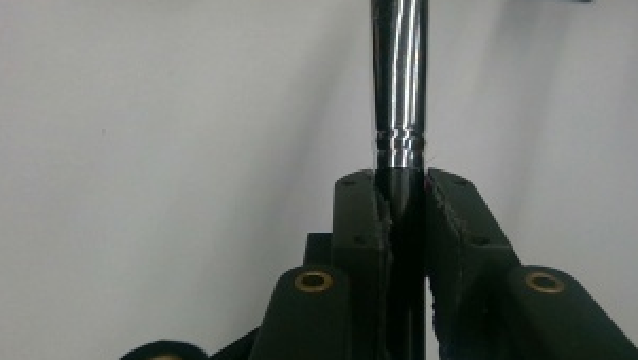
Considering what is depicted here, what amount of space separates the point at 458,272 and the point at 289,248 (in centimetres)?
14.5

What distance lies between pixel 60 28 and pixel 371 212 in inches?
10.92

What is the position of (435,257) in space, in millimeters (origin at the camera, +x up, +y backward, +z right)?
(-15, -88, 23)

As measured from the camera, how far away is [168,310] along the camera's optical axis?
211 mm

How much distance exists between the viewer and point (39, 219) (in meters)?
0.239

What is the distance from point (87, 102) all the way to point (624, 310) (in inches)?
11.19

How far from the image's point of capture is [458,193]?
0.091 meters

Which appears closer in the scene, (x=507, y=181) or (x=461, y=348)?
(x=461, y=348)

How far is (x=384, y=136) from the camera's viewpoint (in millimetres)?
98

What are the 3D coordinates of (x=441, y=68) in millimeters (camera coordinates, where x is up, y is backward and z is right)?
(59, -238, 65)

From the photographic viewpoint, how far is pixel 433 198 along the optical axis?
92 millimetres

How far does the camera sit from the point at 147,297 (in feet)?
0.704

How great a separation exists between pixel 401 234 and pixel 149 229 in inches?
6.50

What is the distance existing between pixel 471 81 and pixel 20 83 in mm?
253

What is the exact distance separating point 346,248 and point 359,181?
0.085ft

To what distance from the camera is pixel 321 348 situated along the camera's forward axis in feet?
0.191

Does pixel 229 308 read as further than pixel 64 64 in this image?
No

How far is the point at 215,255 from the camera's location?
217 mm

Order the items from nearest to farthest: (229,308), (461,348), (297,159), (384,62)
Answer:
(461,348) < (384,62) < (229,308) < (297,159)

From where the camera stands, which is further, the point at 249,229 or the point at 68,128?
the point at 68,128

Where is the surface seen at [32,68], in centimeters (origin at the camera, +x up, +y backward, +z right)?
(6.4, -27.8, -16.5)

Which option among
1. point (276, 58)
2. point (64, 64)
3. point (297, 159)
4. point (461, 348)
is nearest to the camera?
point (461, 348)

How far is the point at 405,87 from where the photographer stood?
0.096m
